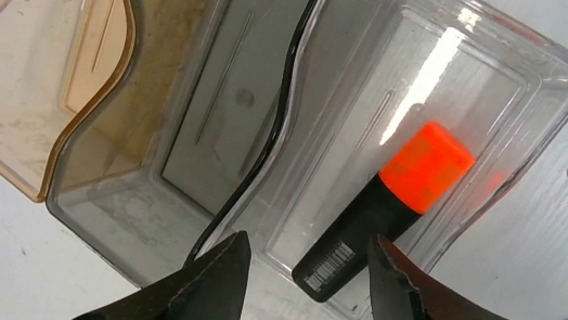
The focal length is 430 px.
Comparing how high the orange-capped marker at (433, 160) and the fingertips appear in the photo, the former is higher.
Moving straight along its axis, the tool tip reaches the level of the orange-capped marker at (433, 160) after 4 centimetres.
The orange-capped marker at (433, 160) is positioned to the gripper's right.
